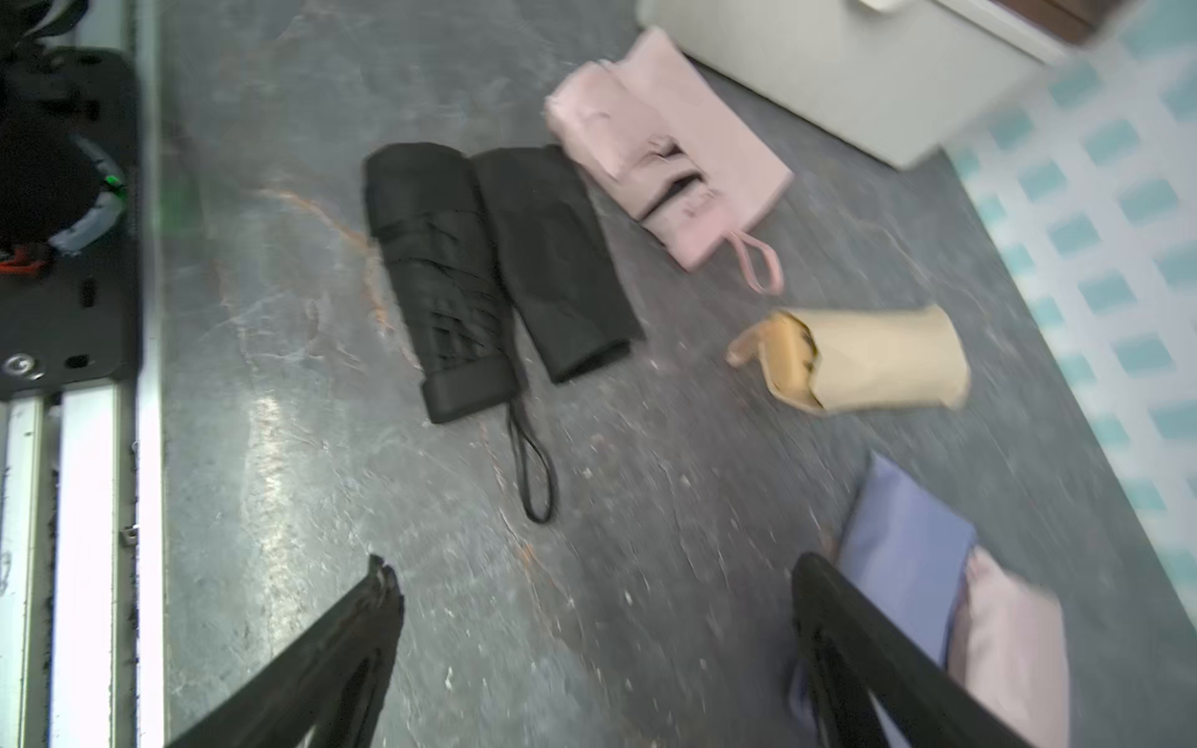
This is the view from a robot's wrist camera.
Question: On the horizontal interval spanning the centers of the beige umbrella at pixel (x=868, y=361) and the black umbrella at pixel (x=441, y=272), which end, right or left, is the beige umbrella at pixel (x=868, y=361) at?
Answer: right

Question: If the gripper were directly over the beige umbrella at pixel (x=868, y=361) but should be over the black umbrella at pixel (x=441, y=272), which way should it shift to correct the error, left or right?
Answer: left

